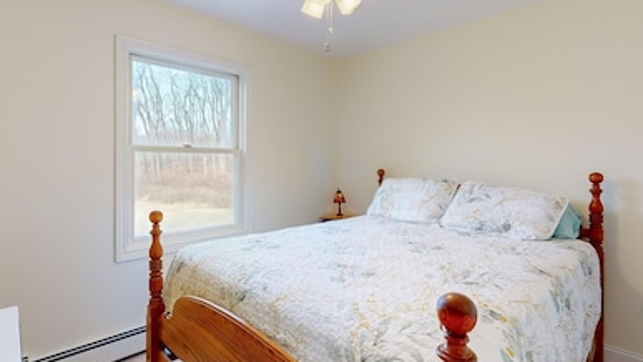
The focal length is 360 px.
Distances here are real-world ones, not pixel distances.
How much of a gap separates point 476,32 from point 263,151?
193 cm

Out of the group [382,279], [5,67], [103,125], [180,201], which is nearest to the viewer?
[382,279]

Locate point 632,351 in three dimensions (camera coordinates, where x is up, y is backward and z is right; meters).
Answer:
(-0.99, -2.34, 1.80)

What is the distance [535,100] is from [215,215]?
98.1 inches

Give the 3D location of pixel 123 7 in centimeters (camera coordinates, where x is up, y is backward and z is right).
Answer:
(112, -220, -128)

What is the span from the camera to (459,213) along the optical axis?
2.50 m

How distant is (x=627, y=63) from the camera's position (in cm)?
226

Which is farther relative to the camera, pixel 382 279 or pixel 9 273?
pixel 9 273

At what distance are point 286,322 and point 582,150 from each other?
224 cm

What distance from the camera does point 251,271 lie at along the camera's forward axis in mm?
1533

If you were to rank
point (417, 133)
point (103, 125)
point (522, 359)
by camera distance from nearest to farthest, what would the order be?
point (522, 359), point (103, 125), point (417, 133)

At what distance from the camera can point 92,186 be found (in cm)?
215

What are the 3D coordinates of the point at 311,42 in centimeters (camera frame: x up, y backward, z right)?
(128, -327, -11)

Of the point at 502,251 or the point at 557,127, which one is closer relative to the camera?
the point at 502,251

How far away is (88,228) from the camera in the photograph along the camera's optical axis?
2150 mm

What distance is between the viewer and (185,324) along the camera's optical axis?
1629 mm

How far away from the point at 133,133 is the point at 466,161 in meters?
2.48

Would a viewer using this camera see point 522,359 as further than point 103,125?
No

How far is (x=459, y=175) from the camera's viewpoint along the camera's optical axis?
9.82ft

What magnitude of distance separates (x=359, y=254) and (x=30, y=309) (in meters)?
1.82

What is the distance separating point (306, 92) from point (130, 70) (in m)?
1.65

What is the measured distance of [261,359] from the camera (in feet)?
4.09

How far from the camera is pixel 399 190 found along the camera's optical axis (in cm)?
291
